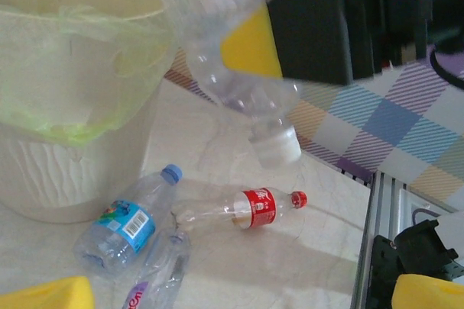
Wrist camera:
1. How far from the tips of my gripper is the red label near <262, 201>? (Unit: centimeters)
Approximately 38.7 centimeters
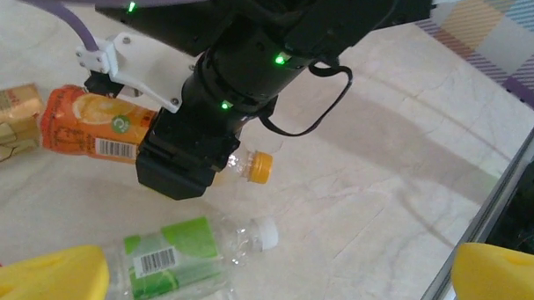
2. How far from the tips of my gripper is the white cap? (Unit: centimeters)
Approximately 25.8 centimeters
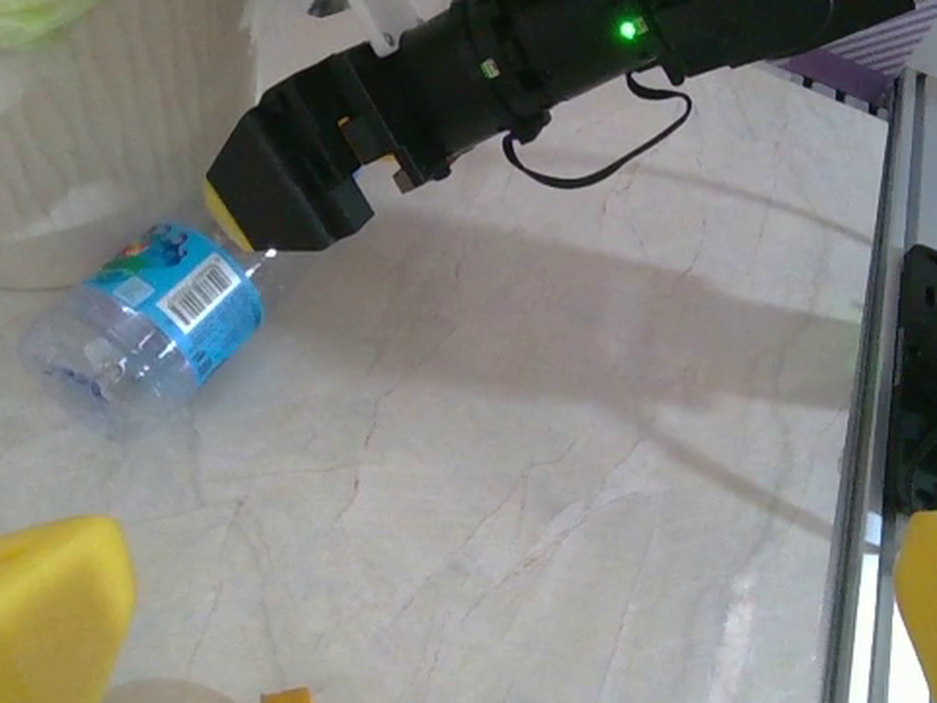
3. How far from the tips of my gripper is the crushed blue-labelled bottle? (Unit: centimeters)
Approximately 29.2 centimeters
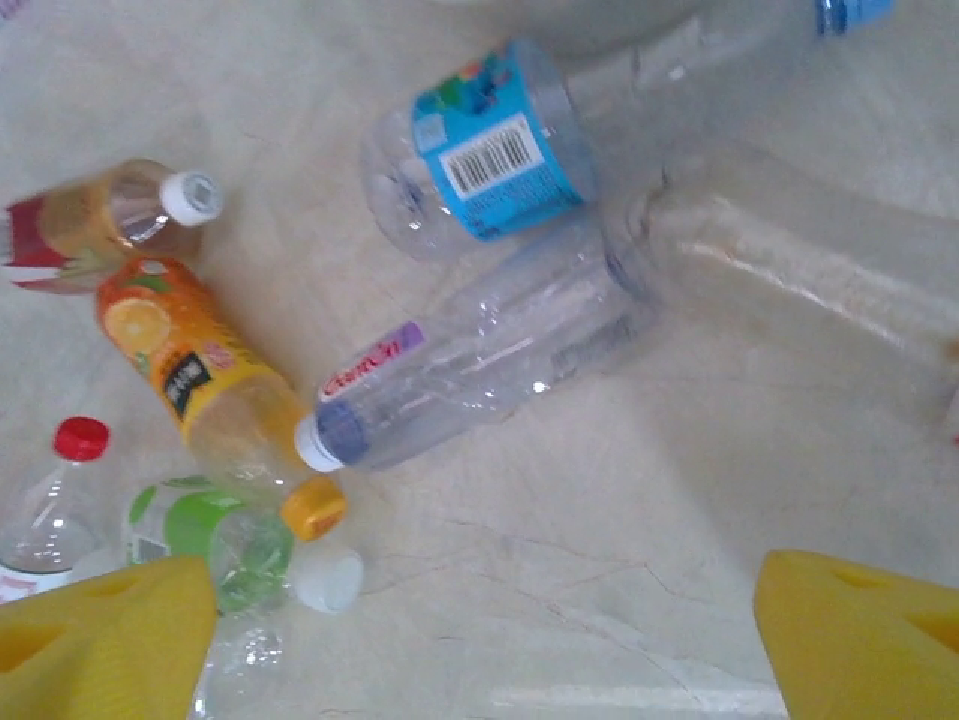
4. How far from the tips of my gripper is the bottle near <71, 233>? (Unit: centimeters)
Approximately 39.1 centimeters
